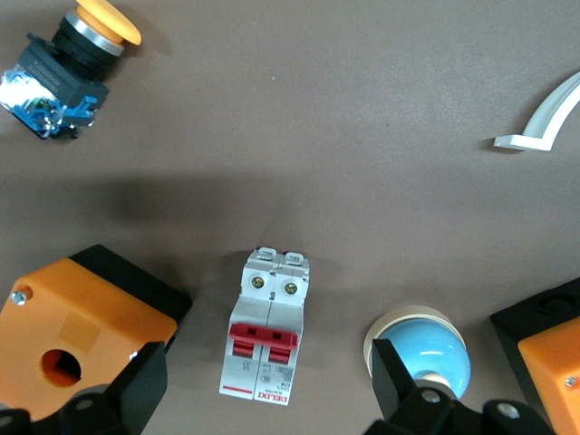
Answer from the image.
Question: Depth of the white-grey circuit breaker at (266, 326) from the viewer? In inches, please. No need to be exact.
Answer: About 7 inches

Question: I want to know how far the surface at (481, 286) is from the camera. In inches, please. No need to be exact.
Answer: About 9 inches

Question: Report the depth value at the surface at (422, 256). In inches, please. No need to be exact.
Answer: About 9 inches

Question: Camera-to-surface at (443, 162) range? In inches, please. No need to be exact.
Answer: About 8 inches

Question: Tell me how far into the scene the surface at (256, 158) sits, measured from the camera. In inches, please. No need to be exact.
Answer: About 9 inches

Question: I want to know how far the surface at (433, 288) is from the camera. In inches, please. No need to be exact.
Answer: About 9 inches

